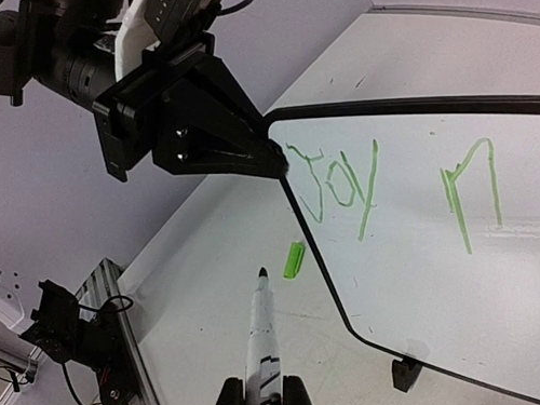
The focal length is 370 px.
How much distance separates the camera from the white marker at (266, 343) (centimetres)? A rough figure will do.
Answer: Somewhere near 10 cm.
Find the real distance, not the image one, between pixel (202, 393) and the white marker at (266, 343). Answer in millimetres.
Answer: 337 mm or so.
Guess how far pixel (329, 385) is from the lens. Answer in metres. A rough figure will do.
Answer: The camera is 0.31 m from pixel (329, 385).
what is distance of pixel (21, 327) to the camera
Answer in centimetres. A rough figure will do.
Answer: It's 38 cm away.
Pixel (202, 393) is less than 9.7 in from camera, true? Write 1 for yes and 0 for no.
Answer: 0
